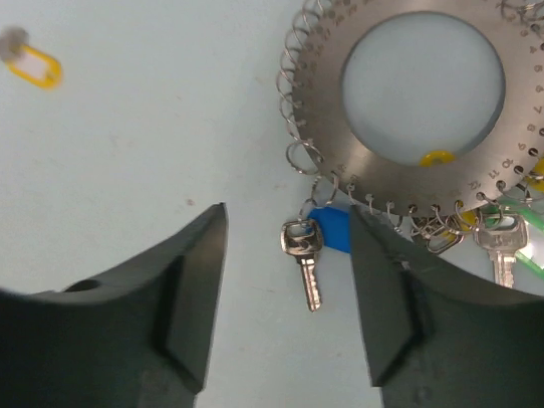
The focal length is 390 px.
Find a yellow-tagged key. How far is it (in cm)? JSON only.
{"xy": [35, 66], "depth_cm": 28.7}
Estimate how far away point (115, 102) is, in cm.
26.9
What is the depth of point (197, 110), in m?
0.255
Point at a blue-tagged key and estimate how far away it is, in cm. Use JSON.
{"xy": [331, 219], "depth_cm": 22.6}
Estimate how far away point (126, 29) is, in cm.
27.1
